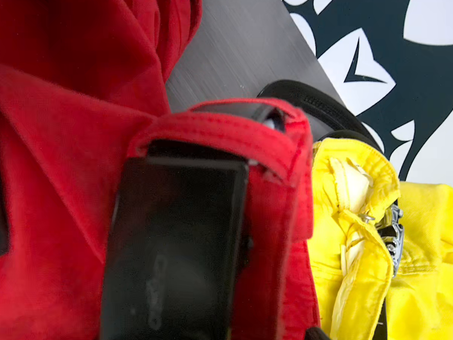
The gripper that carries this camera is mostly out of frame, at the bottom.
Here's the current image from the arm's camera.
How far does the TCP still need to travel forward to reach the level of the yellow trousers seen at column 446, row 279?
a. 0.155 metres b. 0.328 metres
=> a.
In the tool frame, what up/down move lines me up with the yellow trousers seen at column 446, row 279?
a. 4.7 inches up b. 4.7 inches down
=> b.
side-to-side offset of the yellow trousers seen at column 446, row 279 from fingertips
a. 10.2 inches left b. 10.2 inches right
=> b.
